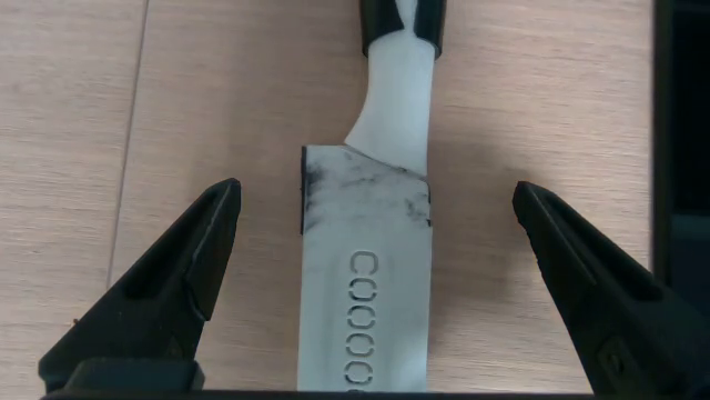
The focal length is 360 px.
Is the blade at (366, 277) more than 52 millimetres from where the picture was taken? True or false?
True.
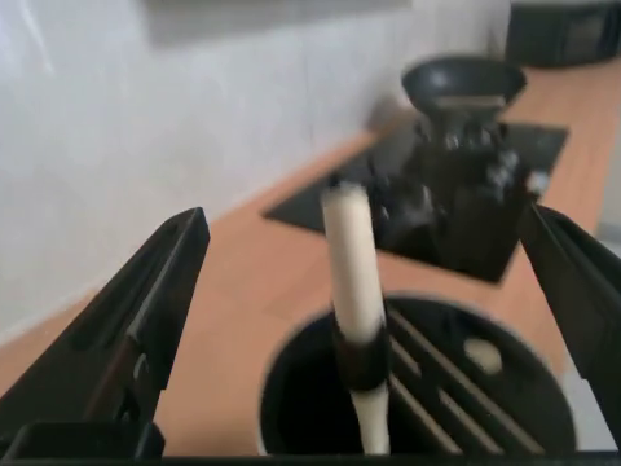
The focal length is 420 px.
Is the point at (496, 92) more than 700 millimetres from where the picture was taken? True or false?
True.
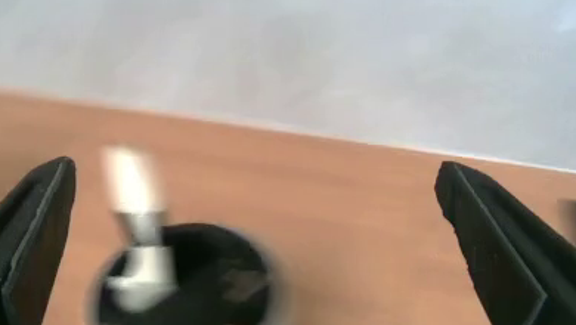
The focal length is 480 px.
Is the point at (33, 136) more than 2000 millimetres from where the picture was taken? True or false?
False.
